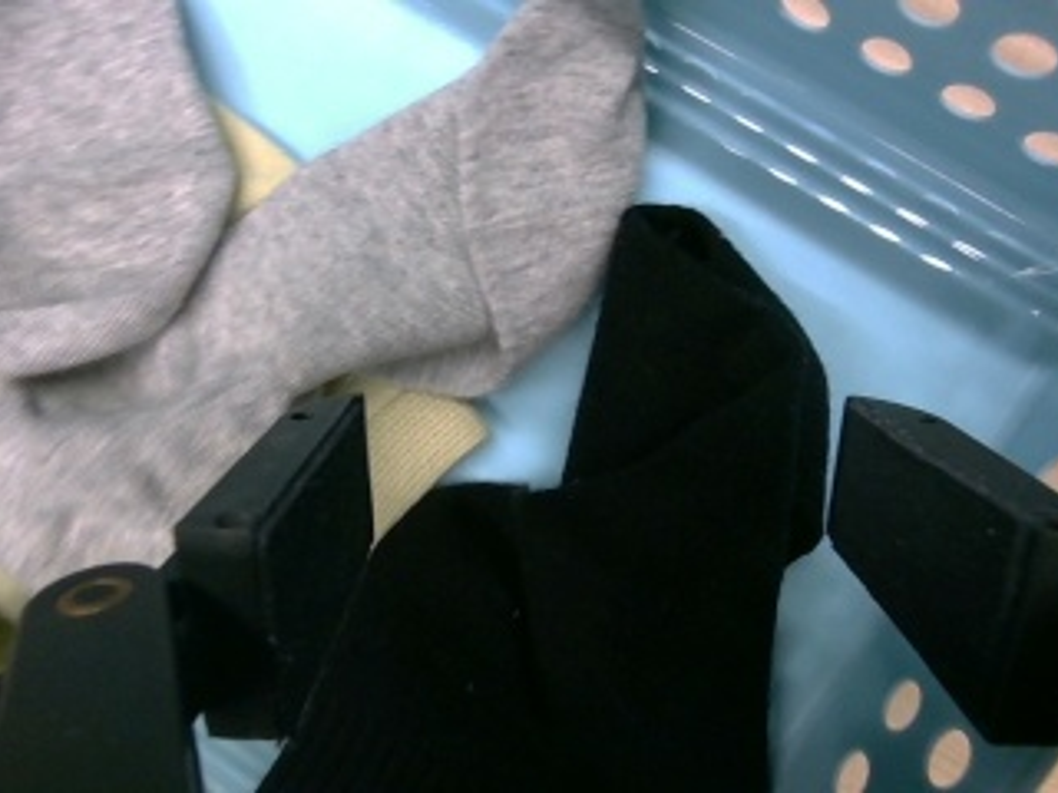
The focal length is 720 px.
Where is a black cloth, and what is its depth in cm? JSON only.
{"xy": [550, 662], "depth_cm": 12.7}
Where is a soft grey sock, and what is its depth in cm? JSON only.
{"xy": [408, 269], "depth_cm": 13.0}
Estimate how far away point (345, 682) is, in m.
0.12
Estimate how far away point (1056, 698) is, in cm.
6.7
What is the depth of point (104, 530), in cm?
11.8
